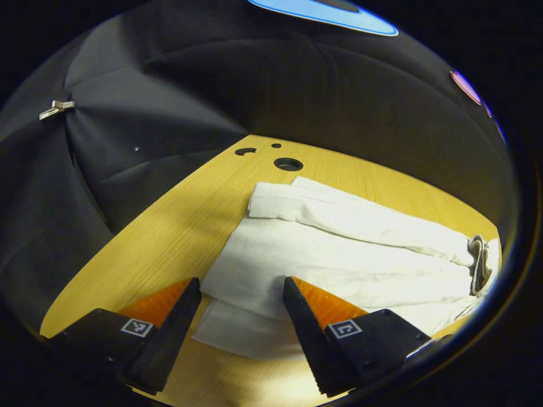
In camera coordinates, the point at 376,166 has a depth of 37 cm.
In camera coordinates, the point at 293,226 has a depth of 20 cm.
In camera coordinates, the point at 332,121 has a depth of 33 cm.
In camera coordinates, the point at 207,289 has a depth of 14 cm.
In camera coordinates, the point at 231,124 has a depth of 41 cm.
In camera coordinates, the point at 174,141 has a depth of 39 cm.
